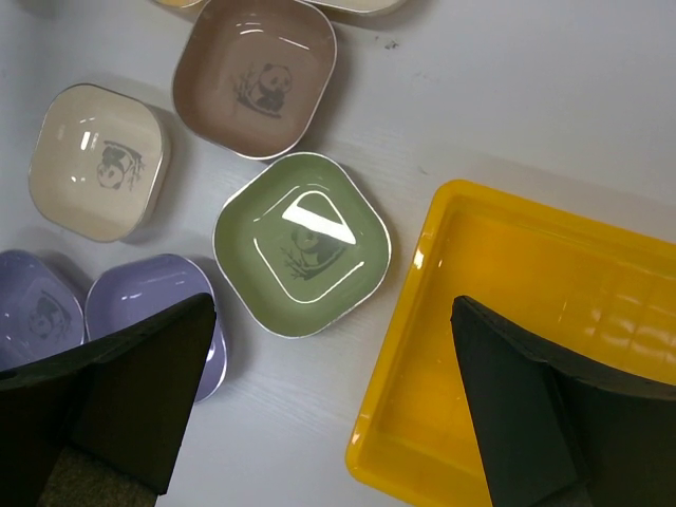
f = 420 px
point x=95, y=455 depth (from camera) (cm): 8
lens-to-point x=507, y=440 distance (cm): 10
point x=284, y=231 depth (cm): 40
point x=649, y=118 depth (from camera) (cm): 33
distance camera to point x=139, y=390 (cm): 10
point x=604, y=265 observed depth (cm): 34
range to point x=567, y=261 (cm): 34
